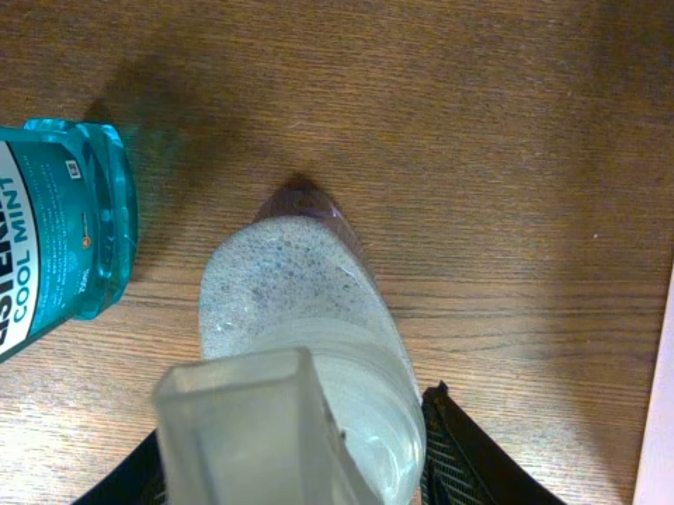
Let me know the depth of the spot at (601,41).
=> 185 millimeters
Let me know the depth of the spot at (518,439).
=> 223 millimeters
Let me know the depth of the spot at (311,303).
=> 97 millimeters
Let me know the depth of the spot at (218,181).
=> 195 millimeters
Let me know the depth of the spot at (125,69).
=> 184 millimeters
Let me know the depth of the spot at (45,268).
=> 130 millimeters
